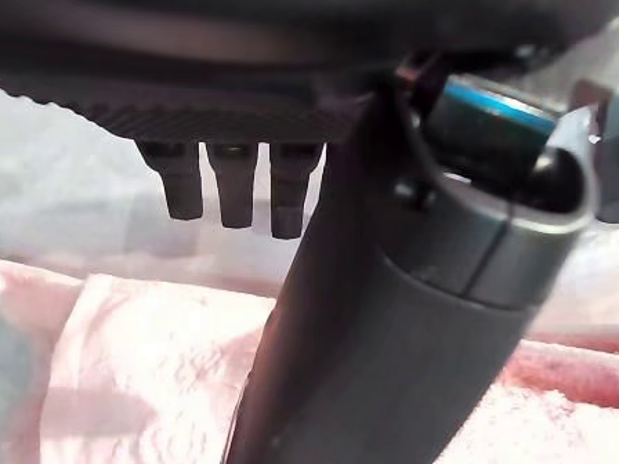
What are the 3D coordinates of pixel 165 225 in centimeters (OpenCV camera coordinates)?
(-8.4, -0.4, 23.8)

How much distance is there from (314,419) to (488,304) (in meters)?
0.036

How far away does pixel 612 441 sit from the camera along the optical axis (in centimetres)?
14.5

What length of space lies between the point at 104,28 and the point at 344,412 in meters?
0.062

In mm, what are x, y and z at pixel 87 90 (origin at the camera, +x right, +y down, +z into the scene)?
(-30, -19, 56)

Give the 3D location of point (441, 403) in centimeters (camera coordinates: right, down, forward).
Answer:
(2.0, 2.6, 6.3)

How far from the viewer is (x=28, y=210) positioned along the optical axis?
0.260m

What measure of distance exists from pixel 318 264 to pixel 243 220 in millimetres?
107

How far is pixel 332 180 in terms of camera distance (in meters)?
0.065

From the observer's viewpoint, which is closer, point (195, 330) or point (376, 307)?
point (376, 307)

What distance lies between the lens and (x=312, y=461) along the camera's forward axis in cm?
7.6

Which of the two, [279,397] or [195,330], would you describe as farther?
[195,330]

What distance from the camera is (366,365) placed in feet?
0.199

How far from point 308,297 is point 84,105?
1.77 inches

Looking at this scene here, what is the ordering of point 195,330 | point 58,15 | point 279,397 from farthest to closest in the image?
1. point 195,330
2. point 279,397
3. point 58,15

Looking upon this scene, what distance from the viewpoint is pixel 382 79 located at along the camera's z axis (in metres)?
0.054

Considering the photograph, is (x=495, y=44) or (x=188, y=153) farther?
(x=188, y=153)

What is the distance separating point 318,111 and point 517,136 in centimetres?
2.9

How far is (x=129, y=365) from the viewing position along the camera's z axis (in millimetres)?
177

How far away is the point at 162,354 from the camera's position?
0.586 ft

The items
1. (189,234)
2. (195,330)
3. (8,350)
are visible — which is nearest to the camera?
(195,330)

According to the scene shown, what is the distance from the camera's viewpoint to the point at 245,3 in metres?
0.045

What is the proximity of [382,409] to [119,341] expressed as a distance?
156 millimetres
